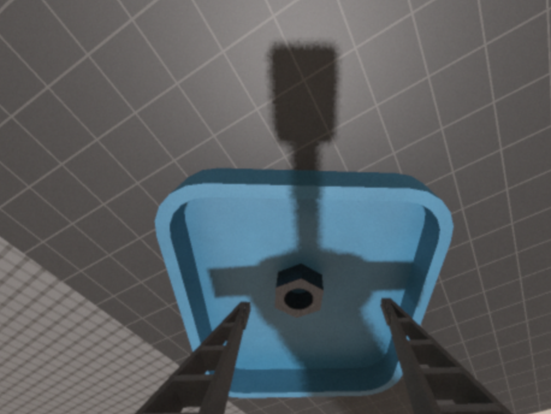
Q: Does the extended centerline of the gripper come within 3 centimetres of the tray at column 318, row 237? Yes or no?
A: Yes
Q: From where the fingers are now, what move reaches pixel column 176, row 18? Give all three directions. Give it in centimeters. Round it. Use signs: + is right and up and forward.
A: (-6, 13, 4)
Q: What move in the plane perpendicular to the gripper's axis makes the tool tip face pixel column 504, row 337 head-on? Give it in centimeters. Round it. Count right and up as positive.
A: (17, -10)
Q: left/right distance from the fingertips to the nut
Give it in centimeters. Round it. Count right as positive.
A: -1
